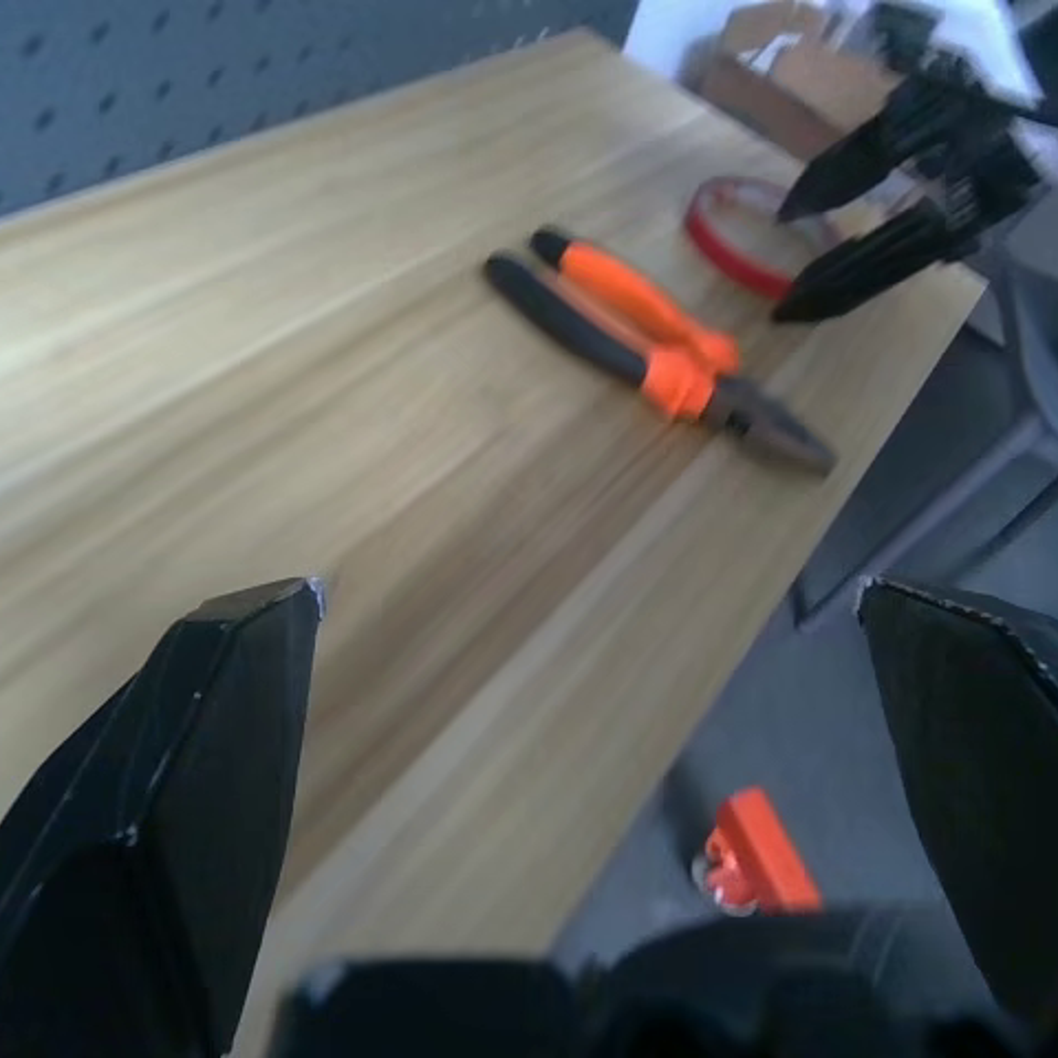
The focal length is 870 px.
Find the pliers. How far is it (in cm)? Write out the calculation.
Location: (589, 298)
Edge pixels: (543, 269), (829, 468)
Size in pixels = √((829 - 543)² + (468 - 269)²) = 348 px
Physical size ≈ 14.6 cm
Distance = focal length × physical size / size in pixels = 870 × 14.6 / 348 = 36.5 cm
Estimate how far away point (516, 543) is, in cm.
27.9
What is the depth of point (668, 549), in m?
0.29
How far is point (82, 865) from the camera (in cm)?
6.1
